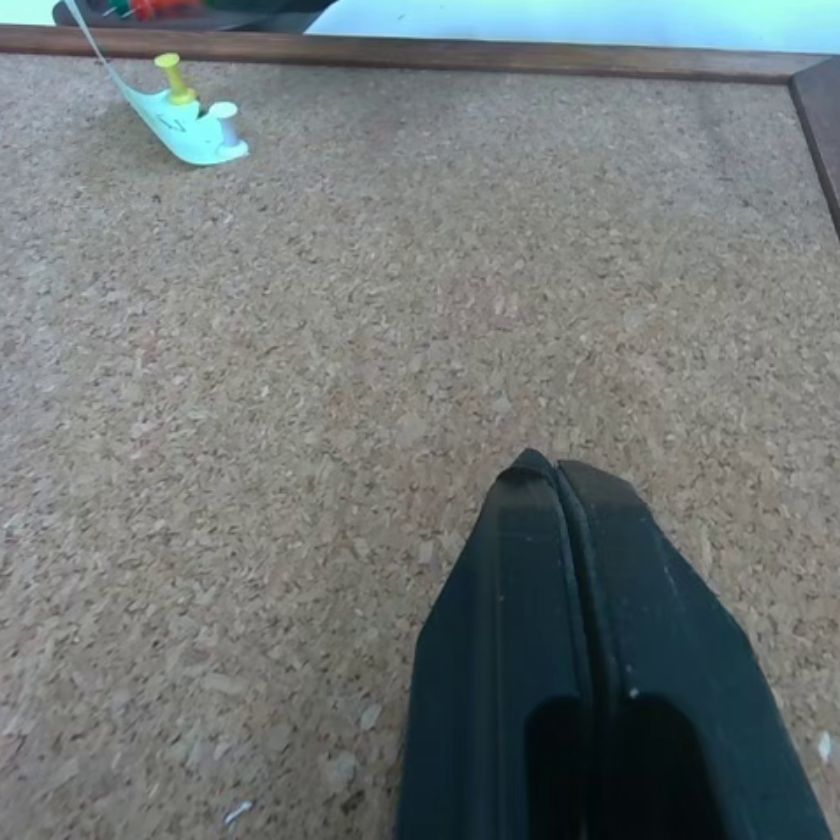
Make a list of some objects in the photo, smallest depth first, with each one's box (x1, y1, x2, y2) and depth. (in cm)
1. white push pin: [209, 102, 241, 149]; 17.3 cm
2. yellow push pin: [155, 53, 199, 105]; 19.2 cm

